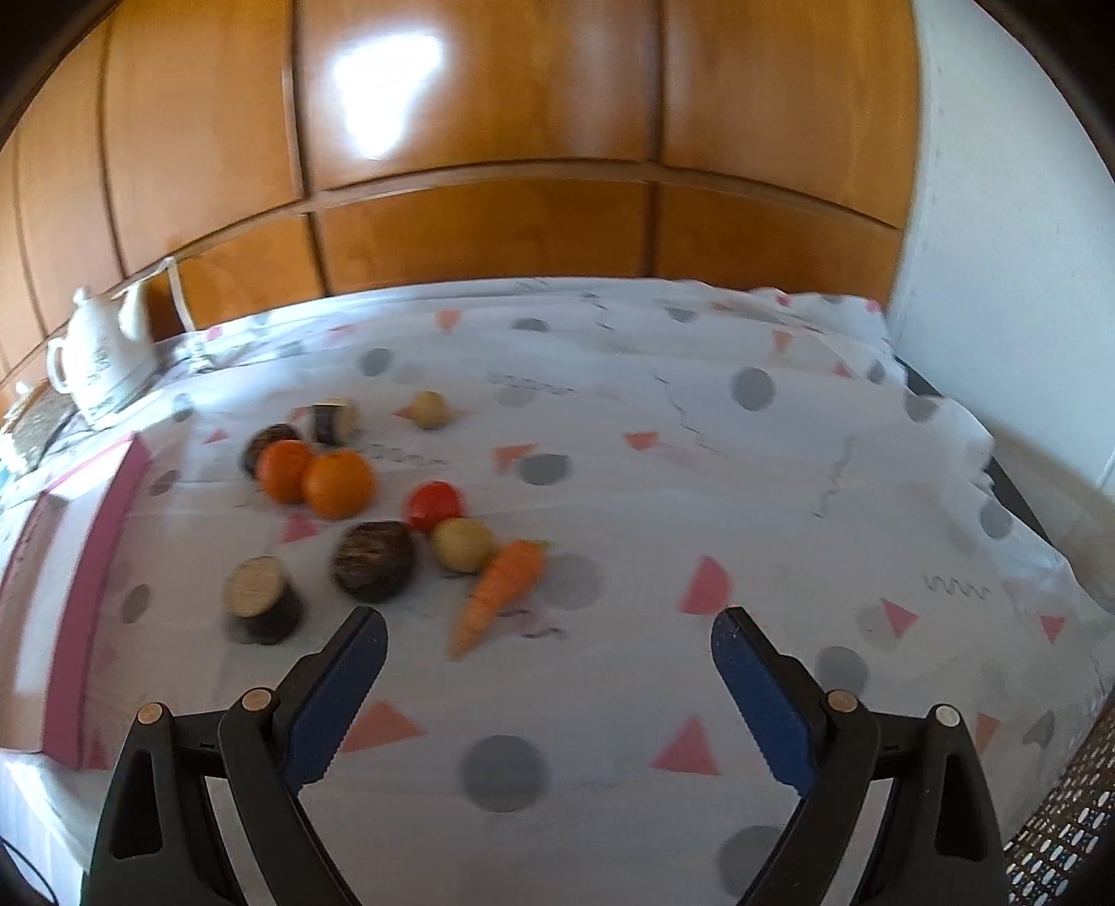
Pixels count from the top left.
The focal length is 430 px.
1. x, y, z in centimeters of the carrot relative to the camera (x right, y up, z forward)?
(-2.1, -4.5, 17.4)
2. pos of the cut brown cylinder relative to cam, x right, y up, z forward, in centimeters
(-12.3, -5.2, 15.0)
